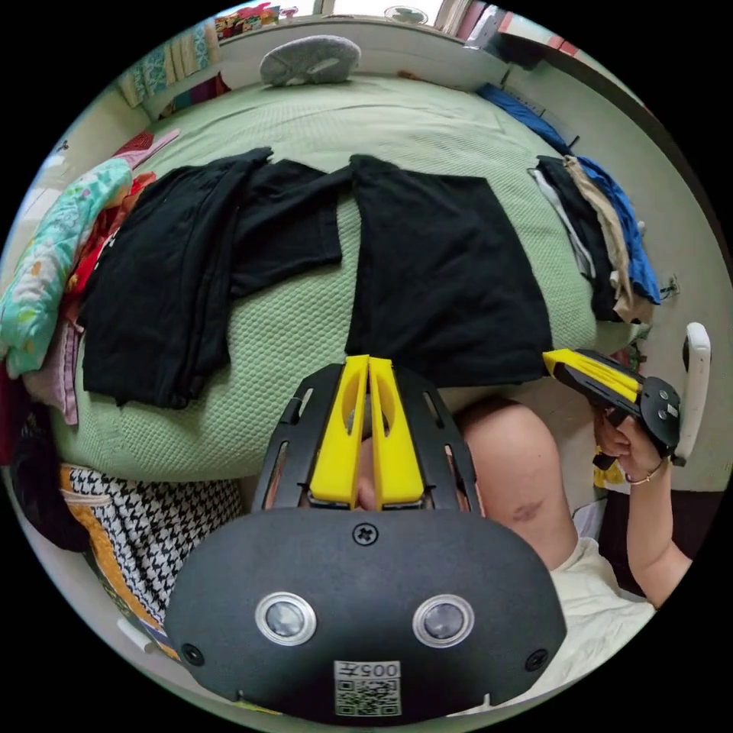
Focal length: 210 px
Query: Tell which is farther away: the surface at (541, 411) or the surface at (431, 195). Tell me briefly.
Result: The surface at (541, 411) is the farther one.
Query: Depth of the bed at pixel (305, 321) from the viewer? [millimetres] Tell me briefly.
Result: Its depth is about 234 millimetres.
Query: camera-to-surface at (498, 276) minus camera-to-surface at (475, 540)? [millimetres] Tell me briefly.
Result: Around 208 millimetres, I think.
Query: I'd like to know the distance between the bed at pixel (305, 321) and the surface at (191, 485). [millimetres] Tell me briefly.
Result: They're about 533 millimetres apart.
Query: Using depth, how far is the surface at (558, 331) from the surface at (431, 195)? [millimetres] Tell me briefly.
Result: Somewhere around 301 millimetres.
